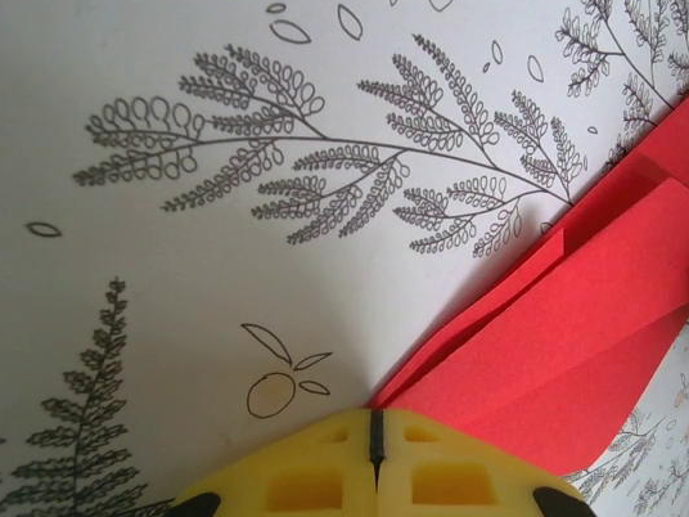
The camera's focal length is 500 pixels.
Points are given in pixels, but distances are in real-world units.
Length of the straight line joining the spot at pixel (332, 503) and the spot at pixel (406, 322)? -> It comes to 3.5 cm.
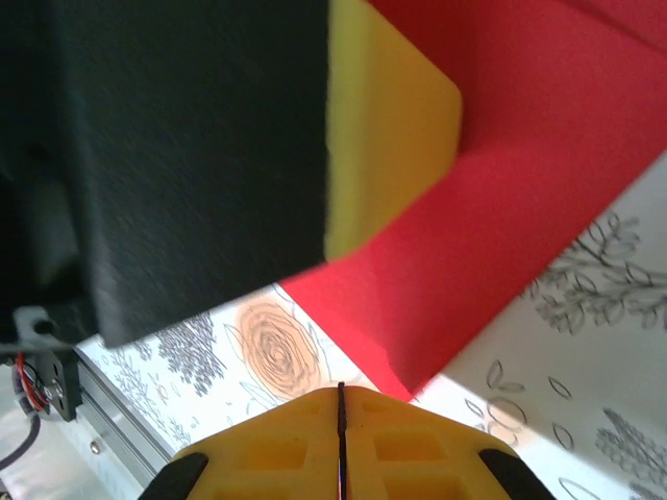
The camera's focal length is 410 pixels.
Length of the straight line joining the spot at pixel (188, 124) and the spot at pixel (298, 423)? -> It comes to 5.3 cm.
